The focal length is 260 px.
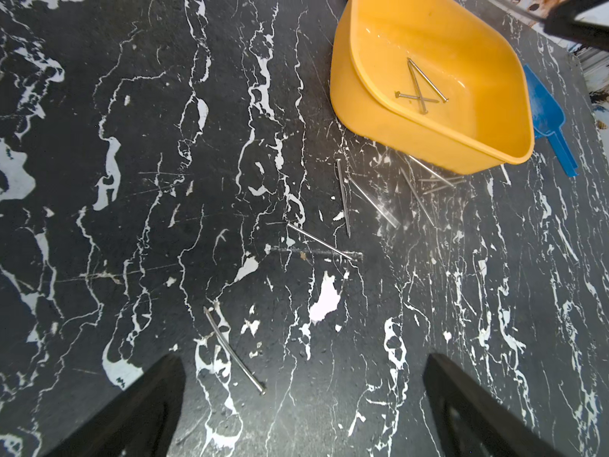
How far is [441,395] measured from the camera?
9.1cm

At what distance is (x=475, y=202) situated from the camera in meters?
0.326

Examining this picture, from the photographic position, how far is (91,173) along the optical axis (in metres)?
0.177

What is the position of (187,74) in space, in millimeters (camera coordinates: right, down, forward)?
(-100, -123, 216)

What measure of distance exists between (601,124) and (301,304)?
30.80 inches

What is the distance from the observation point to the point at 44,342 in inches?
6.02

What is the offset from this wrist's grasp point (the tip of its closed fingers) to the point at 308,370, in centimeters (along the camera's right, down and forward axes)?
(0.3, 5.9, 11.1)

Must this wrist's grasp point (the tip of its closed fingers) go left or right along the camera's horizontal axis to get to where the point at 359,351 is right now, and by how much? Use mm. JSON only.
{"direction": "right", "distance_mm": 48}

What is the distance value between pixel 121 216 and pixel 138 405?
5.69 inches

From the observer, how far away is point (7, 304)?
150 millimetres

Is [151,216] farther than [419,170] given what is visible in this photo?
No

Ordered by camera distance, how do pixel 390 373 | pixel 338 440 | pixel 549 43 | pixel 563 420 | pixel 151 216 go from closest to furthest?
pixel 151 216 → pixel 338 440 → pixel 390 373 → pixel 563 420 → pixel 549 43

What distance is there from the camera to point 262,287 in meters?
0.206

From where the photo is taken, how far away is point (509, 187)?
0.358 meters

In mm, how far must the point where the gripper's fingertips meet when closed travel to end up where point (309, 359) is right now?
124

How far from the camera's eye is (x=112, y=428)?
0.064 meters

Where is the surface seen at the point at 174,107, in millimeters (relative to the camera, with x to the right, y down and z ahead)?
(-106, -92, 206)

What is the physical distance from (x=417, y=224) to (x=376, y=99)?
13.6cm

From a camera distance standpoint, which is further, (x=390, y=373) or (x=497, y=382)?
(x=497, y=382)

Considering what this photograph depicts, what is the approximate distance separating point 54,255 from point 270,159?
16.2 centimetres

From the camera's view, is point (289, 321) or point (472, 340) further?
point (472, 340)

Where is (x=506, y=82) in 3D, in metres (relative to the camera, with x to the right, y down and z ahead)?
(0.250, -0.170, 0.311)

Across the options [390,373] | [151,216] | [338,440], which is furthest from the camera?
[390,373]

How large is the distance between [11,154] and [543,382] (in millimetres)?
543

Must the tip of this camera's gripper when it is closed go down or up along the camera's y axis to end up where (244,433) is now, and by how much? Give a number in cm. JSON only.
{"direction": "down", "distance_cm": 8.7}

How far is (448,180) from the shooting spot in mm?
313

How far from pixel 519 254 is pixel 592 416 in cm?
21.1
